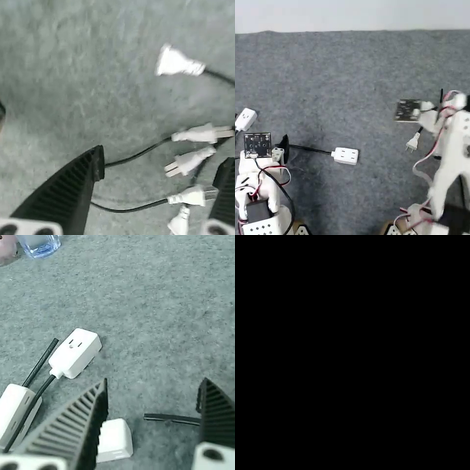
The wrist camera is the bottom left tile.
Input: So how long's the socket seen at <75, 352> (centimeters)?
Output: 5.5cm
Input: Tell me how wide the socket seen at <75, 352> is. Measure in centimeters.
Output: 3.3cm
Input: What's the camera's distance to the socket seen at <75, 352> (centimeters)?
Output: 22.0cm
